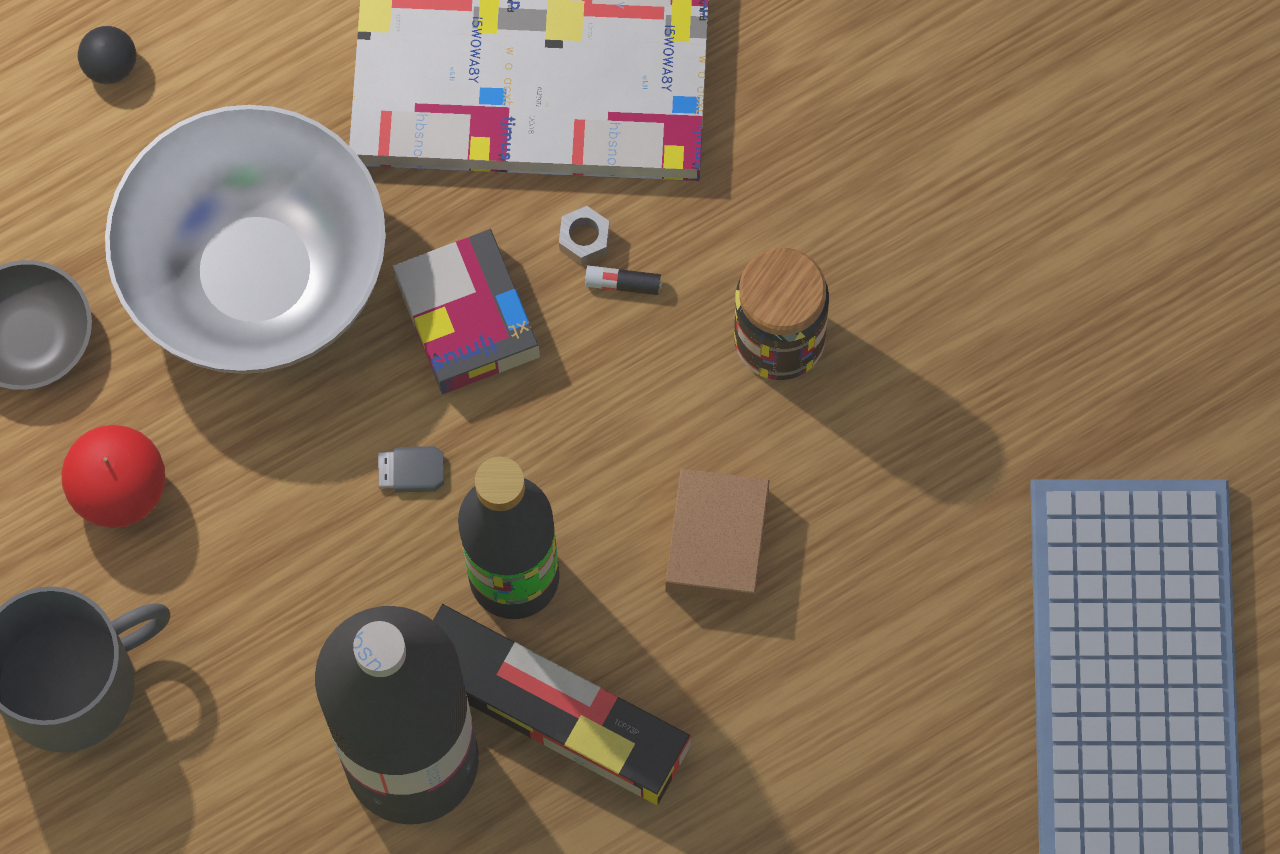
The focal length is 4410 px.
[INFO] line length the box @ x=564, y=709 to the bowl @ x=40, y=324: 45 cm
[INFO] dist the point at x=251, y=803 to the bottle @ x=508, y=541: 27 cm
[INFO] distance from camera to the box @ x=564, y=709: 285 cm
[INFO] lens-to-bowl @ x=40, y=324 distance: 296 cm
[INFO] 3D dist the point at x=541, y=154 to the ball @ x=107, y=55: 30 cm
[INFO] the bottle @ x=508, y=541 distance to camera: 275 cm
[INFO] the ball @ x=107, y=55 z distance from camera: 298 cm
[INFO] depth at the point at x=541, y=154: 297 cm
